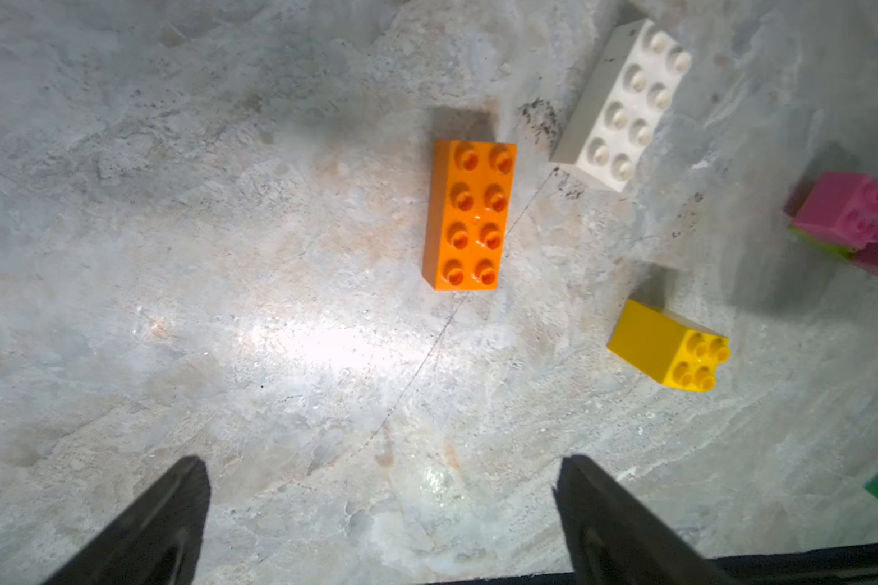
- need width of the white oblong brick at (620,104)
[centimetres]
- 3.7 centimetres
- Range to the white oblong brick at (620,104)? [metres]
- 0.171 metres
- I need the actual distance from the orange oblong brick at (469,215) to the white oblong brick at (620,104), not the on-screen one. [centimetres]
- 8.3 centimetres
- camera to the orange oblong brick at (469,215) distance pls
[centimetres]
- 16.9 centimetres
